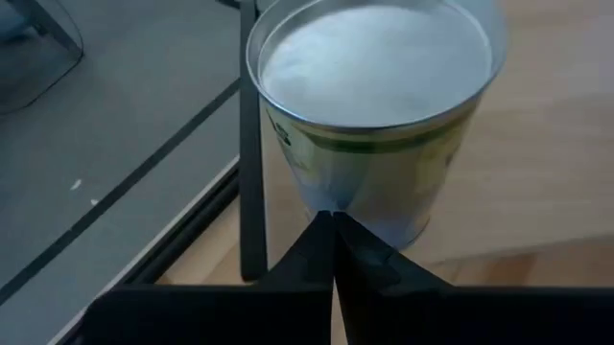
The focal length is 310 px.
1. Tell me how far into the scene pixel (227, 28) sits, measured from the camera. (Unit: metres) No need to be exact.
That's 2.02 m.
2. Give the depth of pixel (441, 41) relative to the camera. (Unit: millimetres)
Approximately 93 mm.
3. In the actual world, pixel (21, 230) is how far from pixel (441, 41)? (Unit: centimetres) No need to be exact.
It comes to 192 cm.
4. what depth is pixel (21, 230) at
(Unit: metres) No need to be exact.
Roughly 1.41 m.
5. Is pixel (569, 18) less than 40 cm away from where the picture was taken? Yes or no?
yes
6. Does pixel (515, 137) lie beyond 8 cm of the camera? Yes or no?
yes
